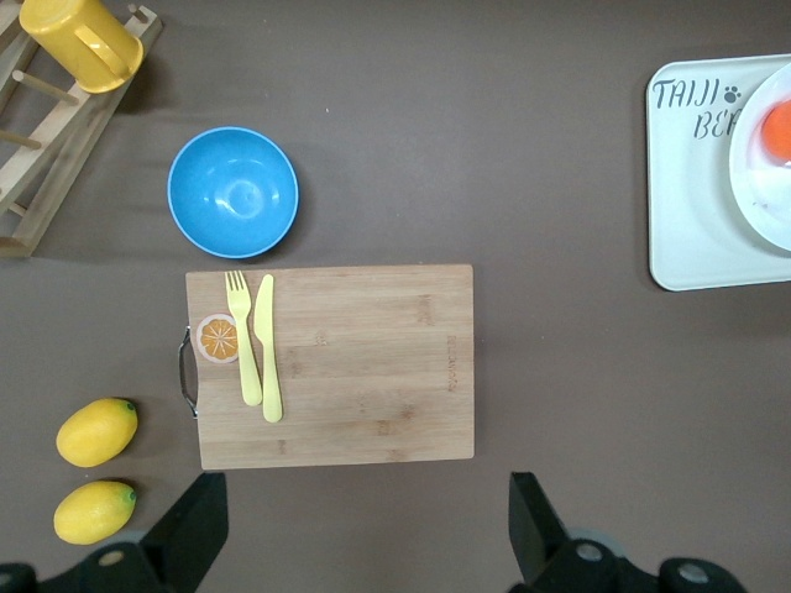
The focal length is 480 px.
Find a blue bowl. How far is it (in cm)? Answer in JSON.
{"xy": [231, 182], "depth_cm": 52.9}
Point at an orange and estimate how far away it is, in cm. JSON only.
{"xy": [218, 346], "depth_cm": 54.8}
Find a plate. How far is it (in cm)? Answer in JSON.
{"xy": [759, 176], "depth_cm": 56.8}
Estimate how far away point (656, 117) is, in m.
0.56
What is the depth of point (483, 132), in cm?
55.1
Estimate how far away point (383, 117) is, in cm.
54.4
